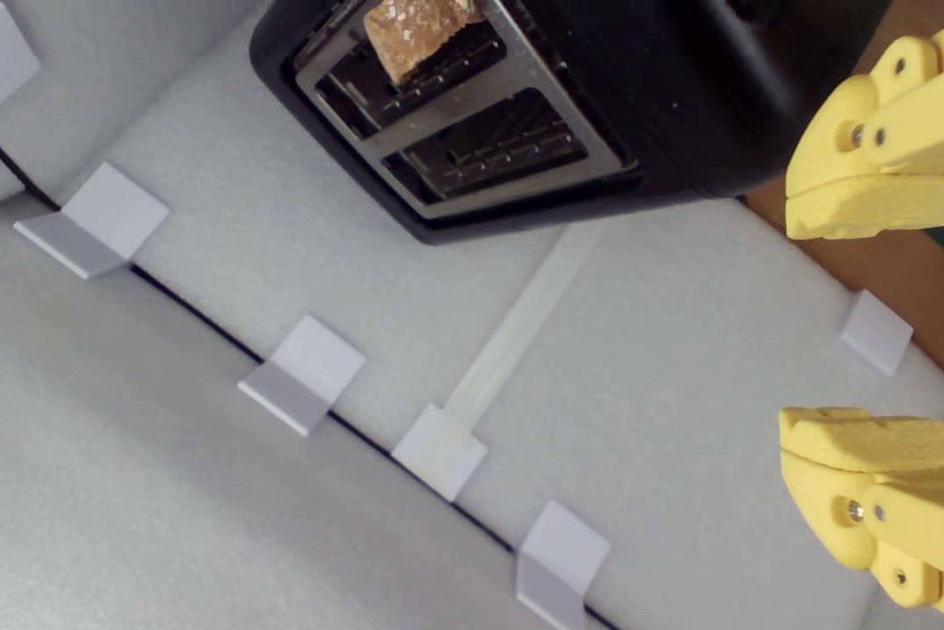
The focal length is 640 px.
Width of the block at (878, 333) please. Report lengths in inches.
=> 3.1 inches
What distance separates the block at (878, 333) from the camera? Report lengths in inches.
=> 28.9 inches
